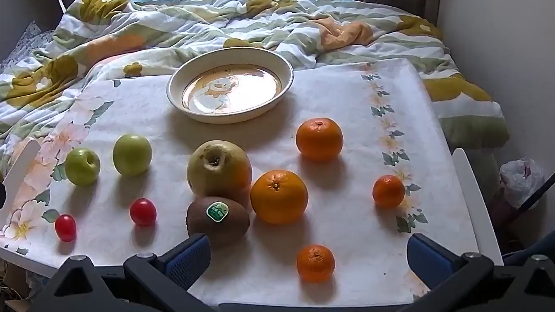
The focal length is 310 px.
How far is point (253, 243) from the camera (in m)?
0.297
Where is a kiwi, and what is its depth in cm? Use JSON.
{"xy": [218, 218], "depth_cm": 27.1}
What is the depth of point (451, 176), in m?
0.349
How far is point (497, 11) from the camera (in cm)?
80.7
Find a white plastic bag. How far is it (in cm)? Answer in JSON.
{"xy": [521, 176], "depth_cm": 69.5}
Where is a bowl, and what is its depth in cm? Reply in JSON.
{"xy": [229, 85], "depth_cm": 46.9}
